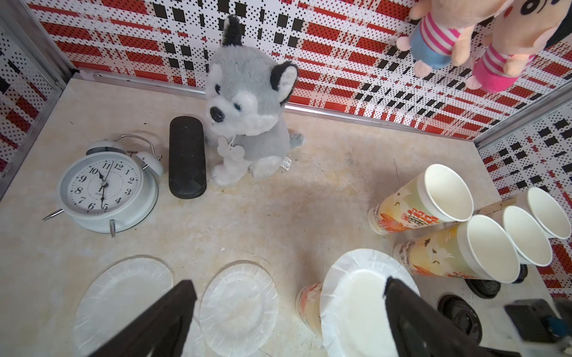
Question: If detections are sorted by top-left-origin y in descending order, which comes first, the alarm clock @ (108,187) or the grey plush dog @ (249,89)?
Answer: the alarm clock

Question: If someone looked at this image through the back of the sheet, on which side of the grey plush dog @ (249,89) would they see the alarm clock @ (108,187), left or right?
Answer: right

Question: Is a small rightward camera yaw a good way to centre the alarm clock @ (108,187)?
Answer: no

Question: If objects in the photo were listed from top to bottom, which of the grey plush dog @ (249,89) or the alarm clock @ (108,187) would come earlier?
Answer: the grey plush dog

